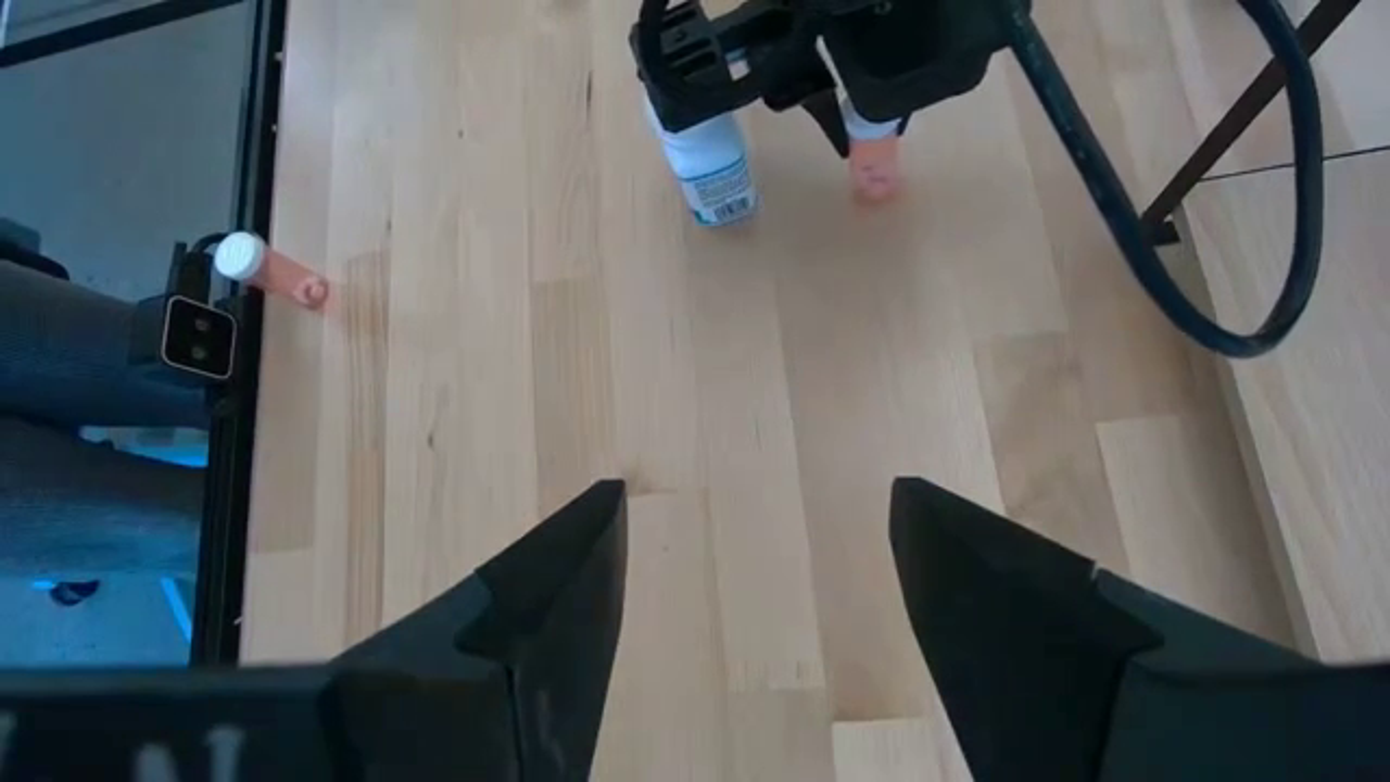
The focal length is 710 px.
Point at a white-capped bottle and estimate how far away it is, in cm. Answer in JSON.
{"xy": [706, 150], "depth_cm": 33.2}
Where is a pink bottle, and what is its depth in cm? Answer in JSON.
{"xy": [248, 261], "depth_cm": 39.1}
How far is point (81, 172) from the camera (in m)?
1.651
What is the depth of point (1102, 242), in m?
0.350
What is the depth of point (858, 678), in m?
0.326
